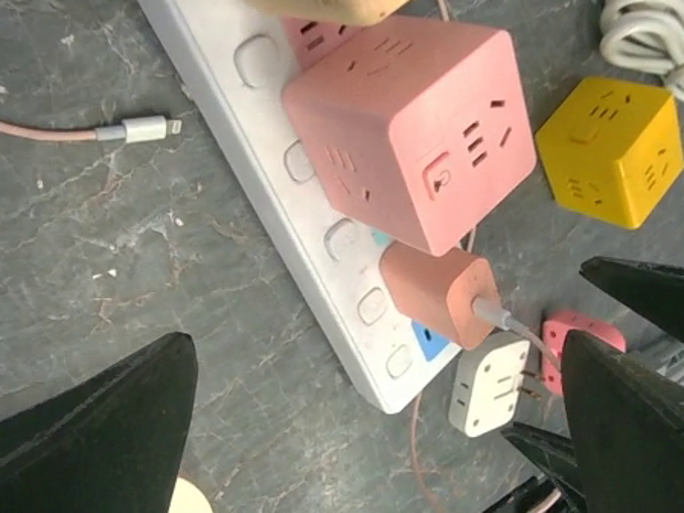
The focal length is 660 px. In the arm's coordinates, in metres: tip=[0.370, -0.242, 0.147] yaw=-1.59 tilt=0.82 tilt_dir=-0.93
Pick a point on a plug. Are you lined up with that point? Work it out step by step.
Plug: at (437, 286)
Spot straight below the gripper: (140, 197)
Offset right in the image: about 0.093 m
Offset up in the image: about -0.043 m
Image right, in the arm's axes = (cos(yaw), sin(yaw)) = (cos(-1.59), sin(-1.59)) = (-0.019, -1.000)
Image up, in the arm's axes = (-sin(yaw), cos(yaw)) = (1.000, -0.019)
Move = offset right * image right + offset up * image up = 0.093 * (-0.019, -1.000) + (-0.043) * (1.000, -0.019) = (-0.045, -0.092) m
Target = tip + move = (0.370, -0.242) + (-0.045, -0.092) = (0.325, -0.334) m
Length of the move = sqrt((-0.045)^2 + (-0.092)^2) = 0.102 m
Lined up (within 0.02 m)? 0.102 >= 0.02, so no
